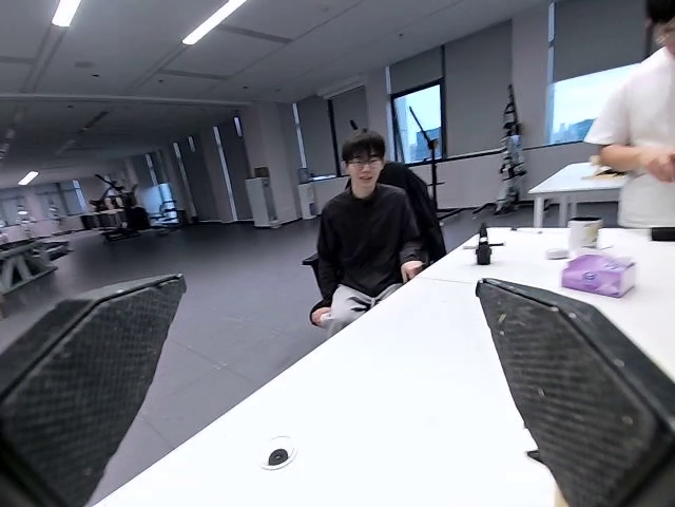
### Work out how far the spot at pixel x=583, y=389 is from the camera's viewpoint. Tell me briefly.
The spot at pixel x=583, y=389 is at a depth of 60 millimeters.

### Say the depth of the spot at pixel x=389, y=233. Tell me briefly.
The spot at pixel x=389, y=233 lies at roughly 1350 millimeters from the camera.

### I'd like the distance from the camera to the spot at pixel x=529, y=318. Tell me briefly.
From the lens, the spot at pixel x=529, y=318 is about 72 millimeters away.

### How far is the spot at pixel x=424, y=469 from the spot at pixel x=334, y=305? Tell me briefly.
distance from the spot at pixel x=424, y=469 to the spot at pixel x=334, y=305 is roughly 1024 millimeters

